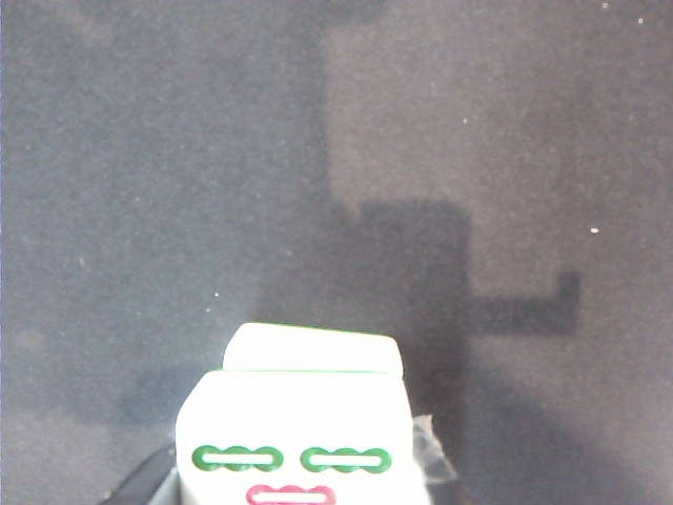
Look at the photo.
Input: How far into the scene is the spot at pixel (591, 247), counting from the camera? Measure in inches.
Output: 5.3 in
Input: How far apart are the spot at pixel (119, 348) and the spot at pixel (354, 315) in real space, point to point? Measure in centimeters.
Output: 6.9 cm
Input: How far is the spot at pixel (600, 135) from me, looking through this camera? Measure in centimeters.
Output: 12.9 cm
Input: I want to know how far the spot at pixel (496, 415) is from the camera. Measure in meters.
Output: 0.143 m
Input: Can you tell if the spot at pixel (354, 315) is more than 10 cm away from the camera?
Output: yes
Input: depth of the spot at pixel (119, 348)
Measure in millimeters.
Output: 140 mm
